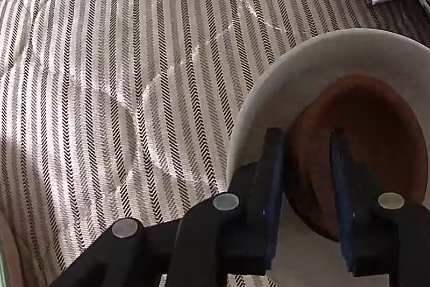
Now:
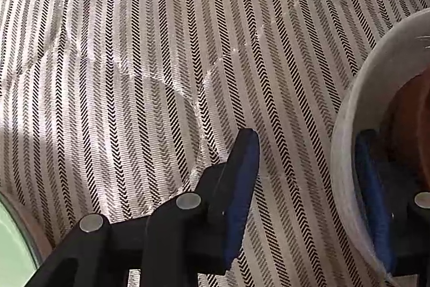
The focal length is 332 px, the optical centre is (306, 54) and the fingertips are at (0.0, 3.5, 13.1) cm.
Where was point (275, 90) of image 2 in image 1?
[203, 104]
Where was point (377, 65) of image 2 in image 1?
[278, 84]
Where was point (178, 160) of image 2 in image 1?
[117, 162]
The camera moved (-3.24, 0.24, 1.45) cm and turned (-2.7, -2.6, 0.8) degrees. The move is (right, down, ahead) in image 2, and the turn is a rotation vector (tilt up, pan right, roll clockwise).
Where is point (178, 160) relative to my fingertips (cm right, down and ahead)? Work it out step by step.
In image 1: (117, 162)
Lens distortion: too large to triangulate
Estimated depth ≈ 13.9 cm
Right of the camera ≈ -5.9 cm
Down from the camera ≈ 4.9 cm
From the fingertips = (right, down, depth) − fingertips = (-5.9, 4.9, 13.9) − (0.0, 3.5, 13.1) = (-5.9, 1.4, 0.8) cm
Would closing now pinch that exact spot? no
